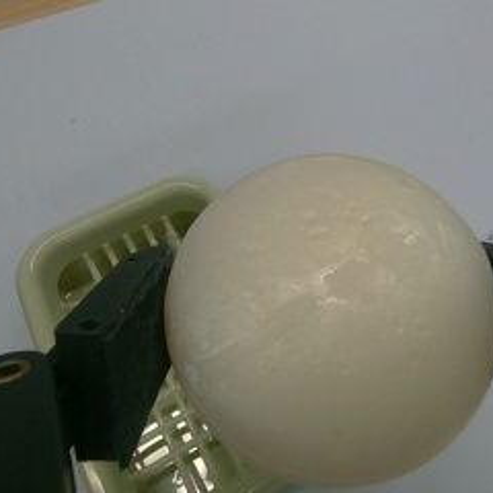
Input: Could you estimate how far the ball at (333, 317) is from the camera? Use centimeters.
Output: It's 7.1 cm away.
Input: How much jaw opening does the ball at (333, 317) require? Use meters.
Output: 0.061 m, roughly.
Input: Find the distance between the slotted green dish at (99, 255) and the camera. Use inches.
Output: Maybe 7.1 in.
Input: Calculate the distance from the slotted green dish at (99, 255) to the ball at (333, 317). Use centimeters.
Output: My estimate is 13.7 cm.
